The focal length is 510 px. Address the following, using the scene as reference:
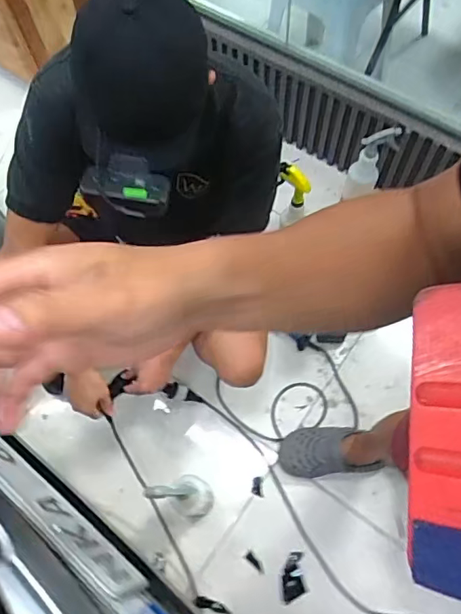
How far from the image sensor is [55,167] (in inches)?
32.65

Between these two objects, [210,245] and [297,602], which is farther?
[297,602]

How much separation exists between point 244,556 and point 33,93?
1036mm

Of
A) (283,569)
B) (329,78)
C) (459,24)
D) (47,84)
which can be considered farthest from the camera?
(459,24)

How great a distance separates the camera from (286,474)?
124.0cm

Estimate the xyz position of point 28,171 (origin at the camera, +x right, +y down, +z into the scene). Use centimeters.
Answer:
(-33.0, -22.2, 82.0)

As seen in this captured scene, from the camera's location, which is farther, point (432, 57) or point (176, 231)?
point (432, 57)

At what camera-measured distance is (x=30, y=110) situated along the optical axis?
754 millimetres

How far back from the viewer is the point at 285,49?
1402 millimetres

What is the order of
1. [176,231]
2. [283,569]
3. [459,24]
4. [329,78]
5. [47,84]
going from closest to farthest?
[47,84]
[176,231]
[283,569]
[329,78]
[459,24]

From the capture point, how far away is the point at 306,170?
1540mm

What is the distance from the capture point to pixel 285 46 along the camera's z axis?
1.400 meters

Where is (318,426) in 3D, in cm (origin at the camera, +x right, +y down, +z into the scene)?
(22.0, 30.0, 128.3)

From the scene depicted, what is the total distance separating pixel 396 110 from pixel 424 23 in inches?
22.26

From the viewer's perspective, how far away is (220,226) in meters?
1.061

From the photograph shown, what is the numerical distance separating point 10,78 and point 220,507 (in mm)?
1662

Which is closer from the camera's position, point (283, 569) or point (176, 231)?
point (176, 231)

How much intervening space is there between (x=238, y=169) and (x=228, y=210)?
132mm

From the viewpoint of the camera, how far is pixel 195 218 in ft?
3.283

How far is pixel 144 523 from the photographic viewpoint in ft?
3.899

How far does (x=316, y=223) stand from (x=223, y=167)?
515 mm

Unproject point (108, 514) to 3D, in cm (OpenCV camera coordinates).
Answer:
(-29.4, 50.1, 122.9)

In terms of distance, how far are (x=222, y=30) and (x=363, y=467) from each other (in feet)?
3.874
